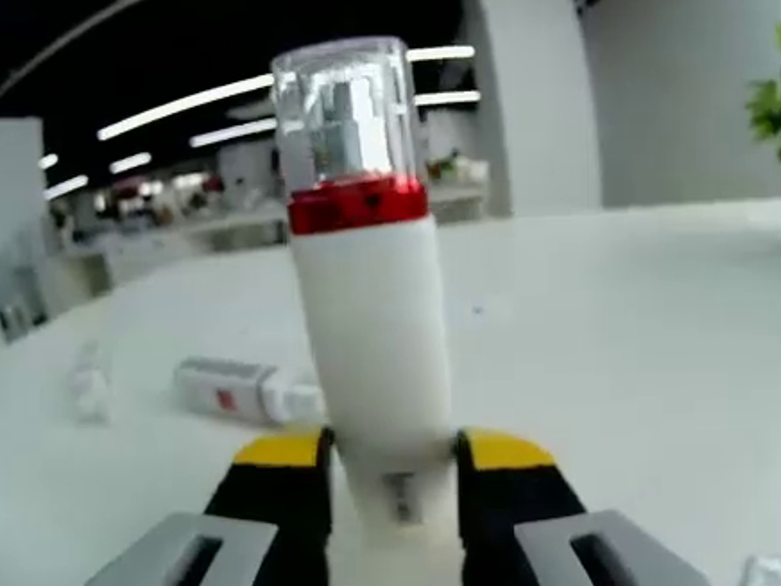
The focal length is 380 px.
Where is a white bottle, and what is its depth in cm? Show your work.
Location: (366, 251)
Opposite edges: (302, 294), (440, 272)
Apparent span = sqrt((440 - 302)^2 + (294 - 272)^2) = 140 px
Real span: about 3.4 cm
Depth = focal length * real span / apparent span = 380 * 3.4 / 140 = 9.2 cm
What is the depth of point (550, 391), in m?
0.20
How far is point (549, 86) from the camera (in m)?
2.27
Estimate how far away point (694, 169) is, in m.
2.02
